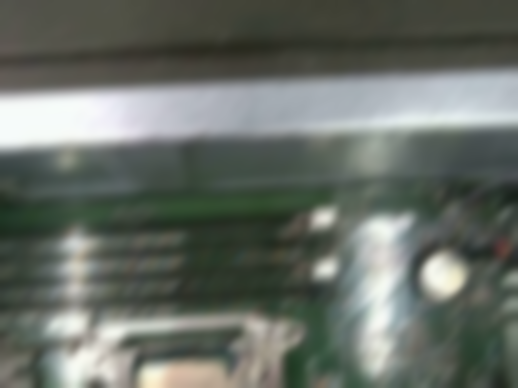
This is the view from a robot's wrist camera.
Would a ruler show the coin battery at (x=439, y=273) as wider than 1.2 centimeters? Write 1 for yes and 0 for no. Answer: 1
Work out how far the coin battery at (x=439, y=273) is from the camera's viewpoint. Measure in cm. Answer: 20.6 centimeters.
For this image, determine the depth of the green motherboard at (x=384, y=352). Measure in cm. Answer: 21.2 centimeters.
